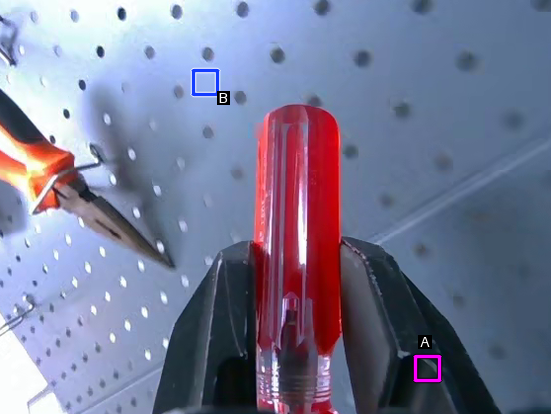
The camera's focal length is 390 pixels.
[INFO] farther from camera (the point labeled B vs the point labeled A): the point labeled B
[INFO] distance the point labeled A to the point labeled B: 15 centimeters
